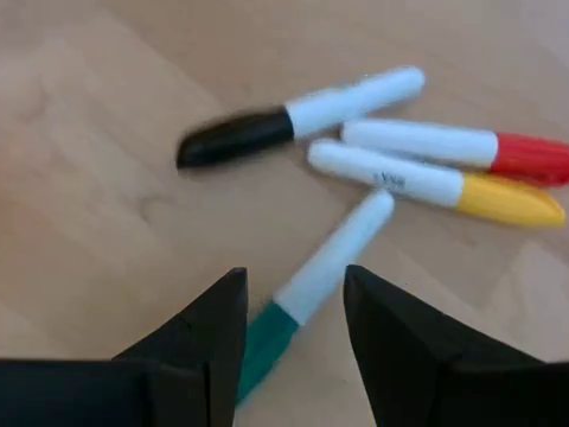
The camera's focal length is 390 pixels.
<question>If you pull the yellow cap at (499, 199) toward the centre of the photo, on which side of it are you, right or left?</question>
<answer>left</answer>
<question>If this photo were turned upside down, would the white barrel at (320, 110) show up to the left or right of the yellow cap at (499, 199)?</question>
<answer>right</answer>
